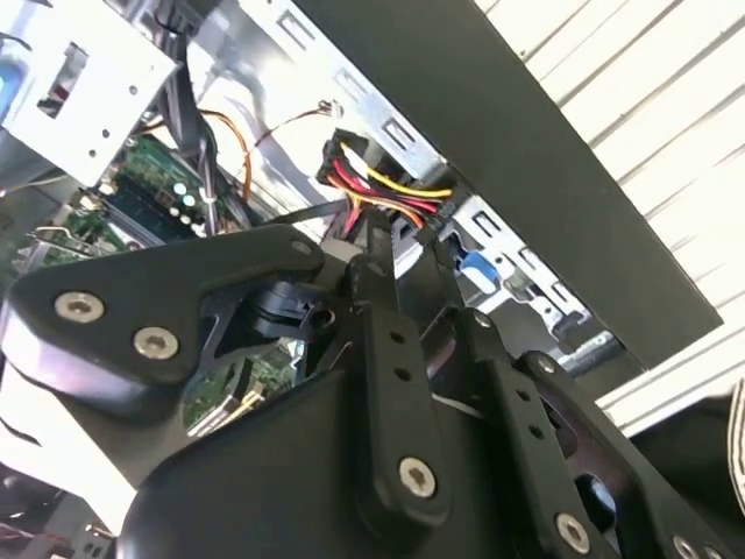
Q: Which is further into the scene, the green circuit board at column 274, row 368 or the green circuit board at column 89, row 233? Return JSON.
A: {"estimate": "green circuit board at column 274, row 368"}
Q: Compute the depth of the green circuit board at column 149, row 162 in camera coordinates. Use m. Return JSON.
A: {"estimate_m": 0.317}
